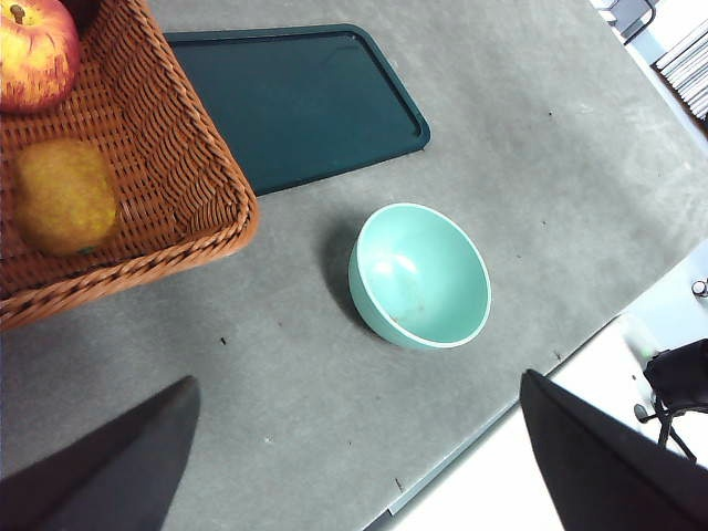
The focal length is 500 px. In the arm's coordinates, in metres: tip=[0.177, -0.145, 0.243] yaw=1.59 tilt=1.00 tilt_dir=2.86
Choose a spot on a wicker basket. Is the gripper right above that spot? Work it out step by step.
Wicker basket: pixel (188, 199)
Going straight down, the gripper lands at: (207, 508)
Gap right in the picture ≈ -0.049 m
Gap up in the picture ≈ 0.187 m
Picture right, in the arm's axes = (cos(yaw), sin(yaw)) = (cos(1.59), sin(1.59)) = (-0.019, 1.000)
Picture up, in the arm's axes = (-sin(yaw), cos(yaw)) = (-1.000, -0.019)
Move = gap right * picture right + gap up * picture up = -0.049 * (-0.019, 1.000) + 0.187 * (-1.000, -0.019) = (-0.186, -0.053) m
Goal = tip + move = (0.177, -0.145) + (-0.186, -0.053) = (-0.009, -0.198) m
Length of the move = sqrt((-0.186)^2 + (-0.053)^2) = 0.193 m
Lined up (within 0.02 m)? 0.193 >= 0.02, so no
